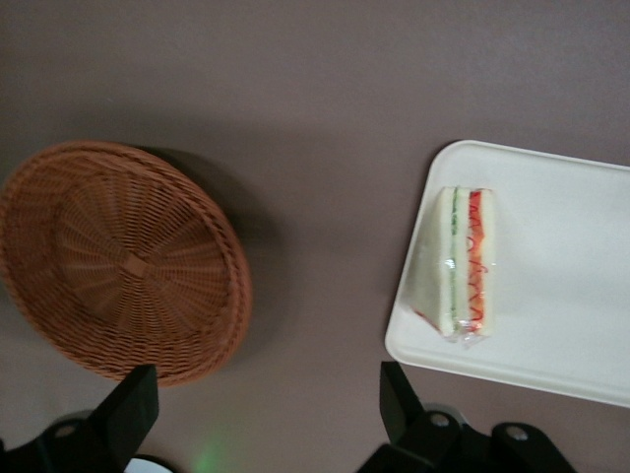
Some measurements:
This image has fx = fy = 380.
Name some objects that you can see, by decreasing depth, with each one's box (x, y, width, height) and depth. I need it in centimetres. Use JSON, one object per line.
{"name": "brown wicker basket", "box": [0, 141, 252, 244], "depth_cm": 44.4}
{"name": "white tray", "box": [386, 141, 244, 266], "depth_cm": 39.9}
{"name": "wrapped sandwich", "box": [410, 187, 84, 150], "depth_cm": 33.7}

